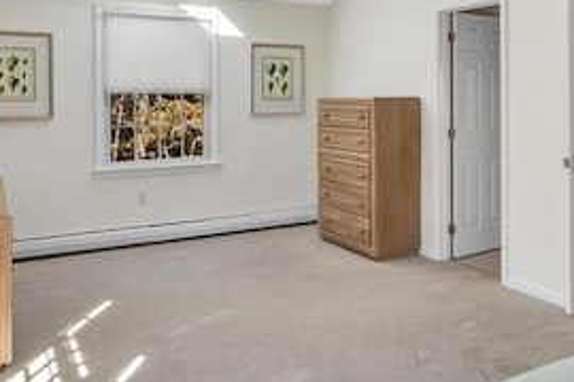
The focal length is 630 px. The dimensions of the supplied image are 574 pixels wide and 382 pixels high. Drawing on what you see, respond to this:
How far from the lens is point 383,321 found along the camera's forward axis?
3719mm

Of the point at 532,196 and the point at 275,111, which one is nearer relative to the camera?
the point at 532,196

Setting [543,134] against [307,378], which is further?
[543,134]

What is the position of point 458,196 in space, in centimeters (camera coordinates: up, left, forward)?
(-4, -138, 494)

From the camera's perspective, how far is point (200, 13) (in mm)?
5853

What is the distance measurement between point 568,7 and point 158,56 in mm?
3702

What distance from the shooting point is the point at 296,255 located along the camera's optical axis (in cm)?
529

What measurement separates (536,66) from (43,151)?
3999 mm

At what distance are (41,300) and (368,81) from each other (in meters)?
3.09

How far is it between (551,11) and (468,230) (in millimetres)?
2046

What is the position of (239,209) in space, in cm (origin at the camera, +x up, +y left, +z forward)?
(-14, 42, 627)

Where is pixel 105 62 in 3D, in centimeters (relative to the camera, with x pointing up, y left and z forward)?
(114, 153, 563)

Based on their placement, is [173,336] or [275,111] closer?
[173,336]

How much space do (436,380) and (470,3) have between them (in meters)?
2.63

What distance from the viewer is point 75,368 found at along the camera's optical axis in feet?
11.1

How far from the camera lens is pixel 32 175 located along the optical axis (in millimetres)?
5549

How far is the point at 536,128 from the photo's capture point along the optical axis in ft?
12.4

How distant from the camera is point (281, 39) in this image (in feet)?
20.4

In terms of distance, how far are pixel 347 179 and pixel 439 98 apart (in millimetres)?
1068

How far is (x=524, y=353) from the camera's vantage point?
10.4ft

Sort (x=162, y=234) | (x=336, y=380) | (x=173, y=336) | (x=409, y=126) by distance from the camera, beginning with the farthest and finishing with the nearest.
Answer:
(x=162, y=234), (x=409, y=126), (x=173, y=336), (x=336, y=380)

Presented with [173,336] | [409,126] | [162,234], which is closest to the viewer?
[173,336]

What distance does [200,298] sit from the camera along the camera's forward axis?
433 cm
